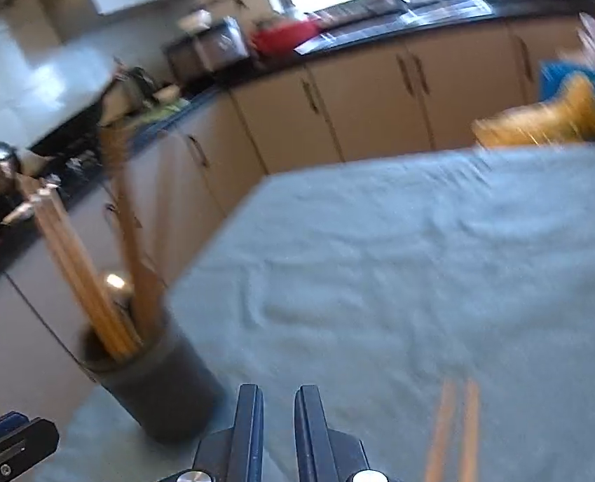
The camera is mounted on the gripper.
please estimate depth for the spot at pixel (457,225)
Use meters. About 0.422 meters
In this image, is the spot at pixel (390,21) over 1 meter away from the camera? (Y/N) Y
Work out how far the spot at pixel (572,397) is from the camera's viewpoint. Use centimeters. About 22.6 centimeters
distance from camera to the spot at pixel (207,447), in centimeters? About 9.1 centimeters
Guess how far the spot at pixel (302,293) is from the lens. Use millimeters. About 419 millimeters
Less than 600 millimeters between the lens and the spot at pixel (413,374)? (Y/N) Y
